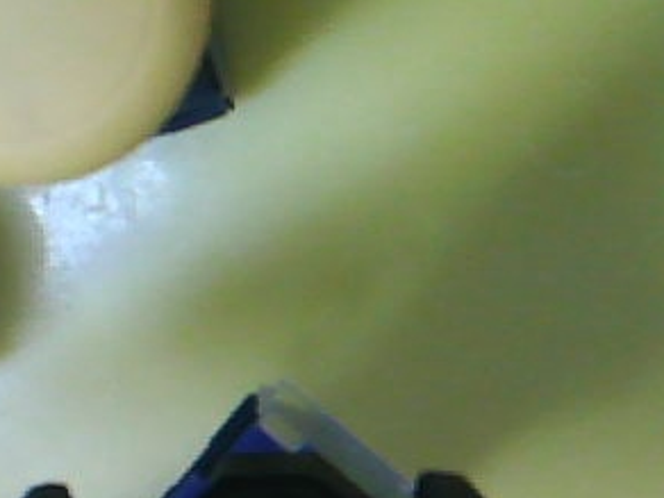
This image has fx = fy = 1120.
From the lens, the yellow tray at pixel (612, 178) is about 7.6 in away.
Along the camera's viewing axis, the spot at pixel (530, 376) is 7.8 in out.
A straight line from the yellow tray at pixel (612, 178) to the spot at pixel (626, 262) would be 0.6 in long.
